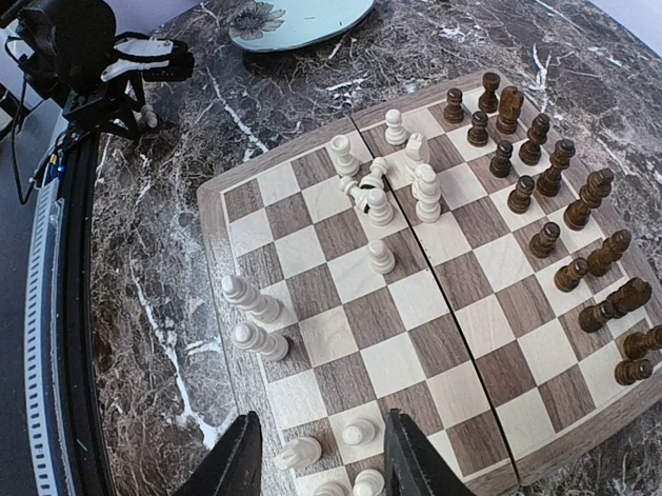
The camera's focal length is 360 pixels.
From the camera's viewpoint, the closer of the spot at pixel [253, 257] and the spot at pixel [239, 126] is the spot at pixel [253, 257].
Seen from the camera, the spot at pixel [542, 329] lies at a depth of 0.183 m.
Taking depth into account, the spot at pixel [542, 329] and the spot at pixel [75, 76] are 0.442 m apart.
